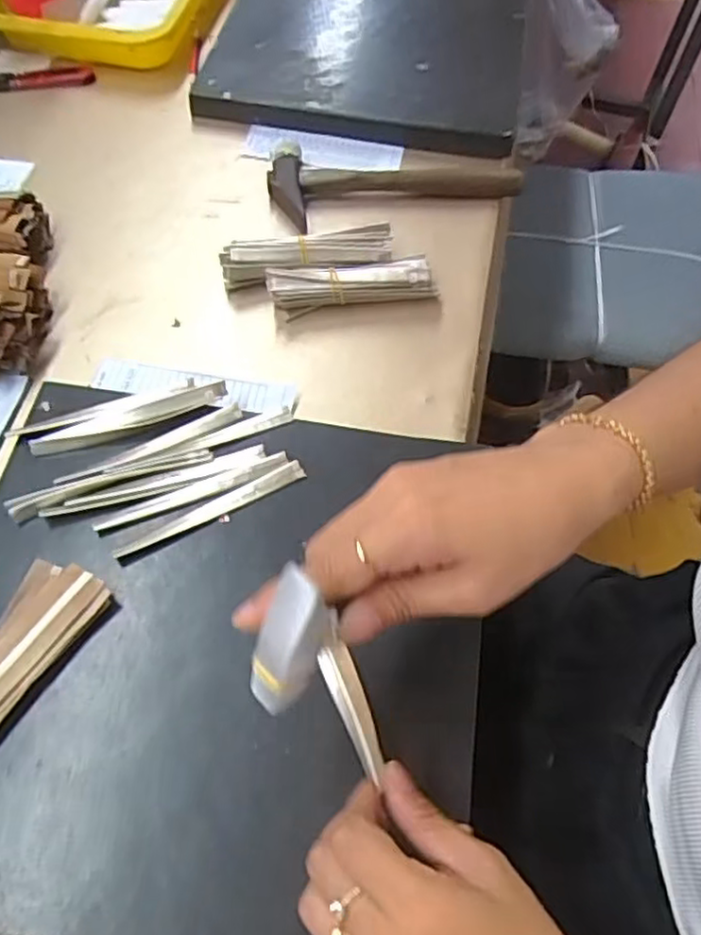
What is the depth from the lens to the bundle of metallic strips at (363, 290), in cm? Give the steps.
Opposite edges: (269, 295), (434, 281)
Real span parallel to the image plane ≈ 12.7 cm
Apparent span = √((434 - 269)² + (295 - 281)²) = 166 px
Focal length ≈ 680 px
Distance = focal length · real span / apparent span = 680 · 12.7 / 166 = 52.0 cm
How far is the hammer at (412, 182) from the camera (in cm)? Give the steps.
Opposite edges: (270, 164), (519, 191)
Real span parallel to the image plane ≈ 21.5 cm
Apparent span = √((519 - 270)² + (191 - 164)²) = 250 px
Distance = focal length · real span / apparent span = 680 · 21.5 / 250 = 58.5 cm
